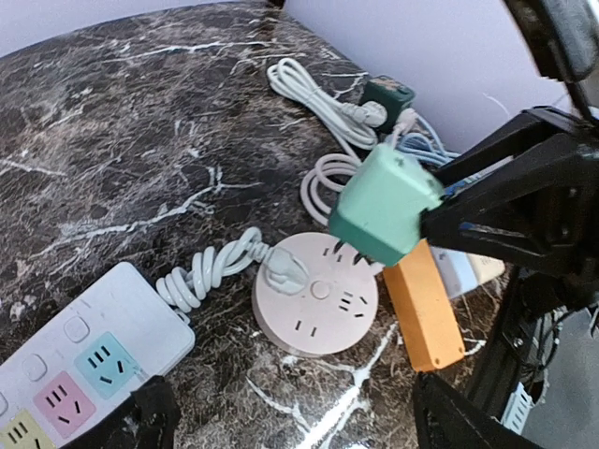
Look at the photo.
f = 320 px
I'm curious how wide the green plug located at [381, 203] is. about 4 cm
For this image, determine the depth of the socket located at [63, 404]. about 14 cm
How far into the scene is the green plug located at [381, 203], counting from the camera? about 13 cm
